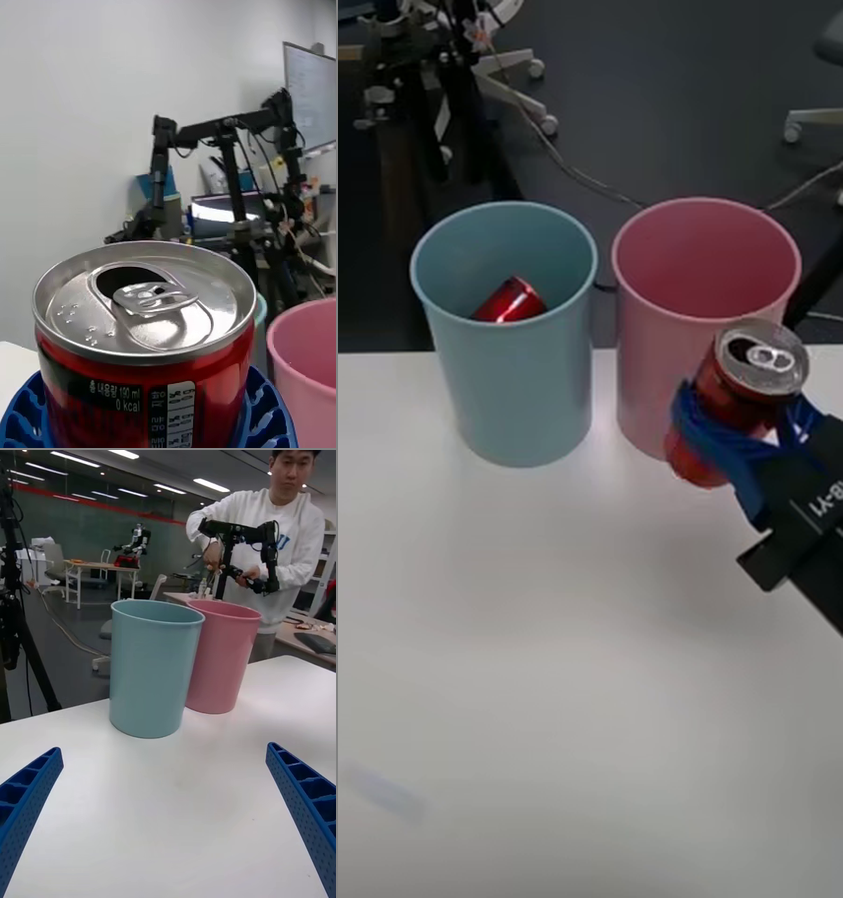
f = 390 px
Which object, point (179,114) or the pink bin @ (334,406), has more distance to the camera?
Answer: point (179,114)
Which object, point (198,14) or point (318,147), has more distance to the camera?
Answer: point (318,147)
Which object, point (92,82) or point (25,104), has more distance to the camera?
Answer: point (92,82)
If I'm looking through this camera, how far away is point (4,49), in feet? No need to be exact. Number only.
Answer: 5
